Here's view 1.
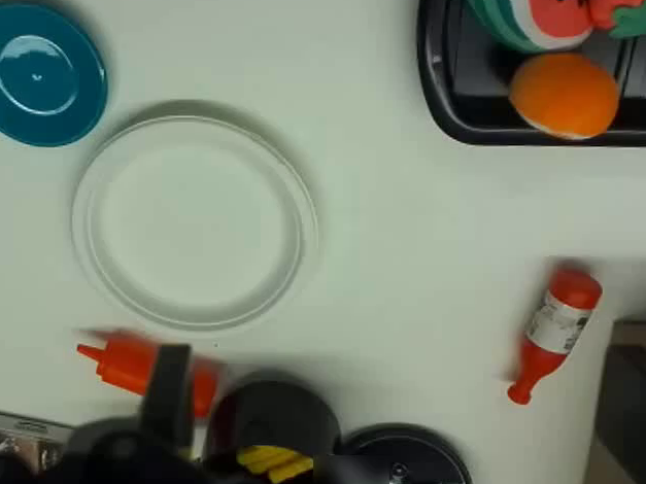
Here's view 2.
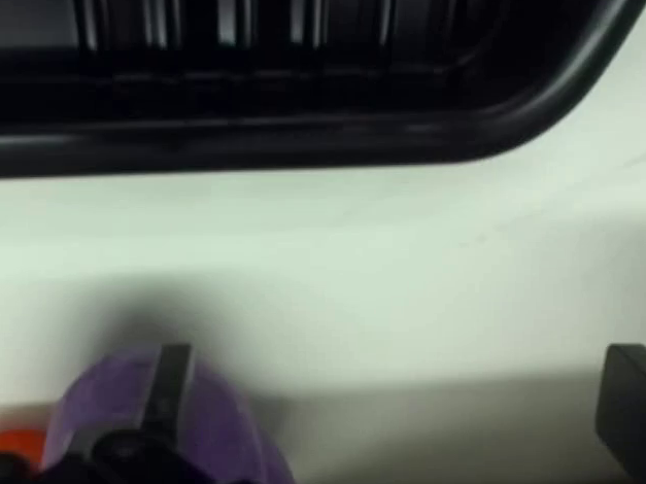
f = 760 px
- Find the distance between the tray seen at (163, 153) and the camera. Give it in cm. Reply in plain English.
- 17.4 cm.
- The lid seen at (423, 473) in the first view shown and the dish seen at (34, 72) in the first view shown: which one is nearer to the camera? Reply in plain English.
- It's the dish.
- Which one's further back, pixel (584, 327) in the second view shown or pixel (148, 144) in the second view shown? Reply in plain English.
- Pixel (584, 327) in the second view shown is the farther one.
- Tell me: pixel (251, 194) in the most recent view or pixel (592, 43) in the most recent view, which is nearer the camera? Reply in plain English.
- Closer: pixel (592, 43) in the most recent view
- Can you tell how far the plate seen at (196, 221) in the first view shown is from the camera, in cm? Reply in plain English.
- It's about 54.5 cm away.
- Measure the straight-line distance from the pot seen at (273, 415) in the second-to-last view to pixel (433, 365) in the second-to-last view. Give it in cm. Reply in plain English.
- Estimated: 13.4 cm.
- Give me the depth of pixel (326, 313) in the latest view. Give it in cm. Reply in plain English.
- About 23.7 cm from the camera.
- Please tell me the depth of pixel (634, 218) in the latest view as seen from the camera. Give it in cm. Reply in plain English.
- About 24.0 cm.
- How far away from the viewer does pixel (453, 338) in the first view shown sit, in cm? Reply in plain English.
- Roughly 59.0 cm.
